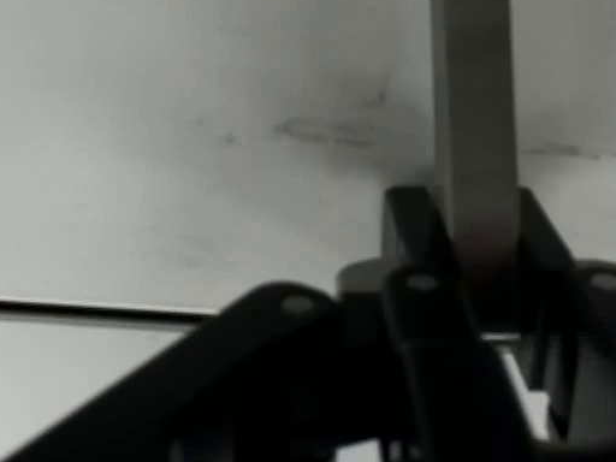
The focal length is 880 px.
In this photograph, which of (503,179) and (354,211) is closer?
(503,179)

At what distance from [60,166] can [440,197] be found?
77mm

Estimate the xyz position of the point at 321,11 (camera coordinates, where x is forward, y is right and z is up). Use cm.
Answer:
(18.4, 0.3, 4.7)

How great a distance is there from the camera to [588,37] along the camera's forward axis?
0.189 meters

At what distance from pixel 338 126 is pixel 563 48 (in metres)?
0.052

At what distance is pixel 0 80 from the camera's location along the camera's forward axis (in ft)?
0.581

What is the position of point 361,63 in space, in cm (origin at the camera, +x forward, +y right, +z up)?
(18.5, 1.1, 3.6)

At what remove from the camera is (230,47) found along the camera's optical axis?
0.597 feet

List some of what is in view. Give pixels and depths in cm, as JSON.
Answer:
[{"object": "grey metal handle", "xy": [473, 11], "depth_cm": 15.2}]

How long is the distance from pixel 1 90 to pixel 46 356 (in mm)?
54

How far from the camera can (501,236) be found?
0.148 meters

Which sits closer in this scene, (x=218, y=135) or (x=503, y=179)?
(x=503, y=179)

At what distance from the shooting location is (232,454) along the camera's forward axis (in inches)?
4.24

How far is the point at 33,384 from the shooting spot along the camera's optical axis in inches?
6.96

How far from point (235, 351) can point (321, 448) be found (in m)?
0.025

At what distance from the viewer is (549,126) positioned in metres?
0.188

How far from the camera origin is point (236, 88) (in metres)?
0.182
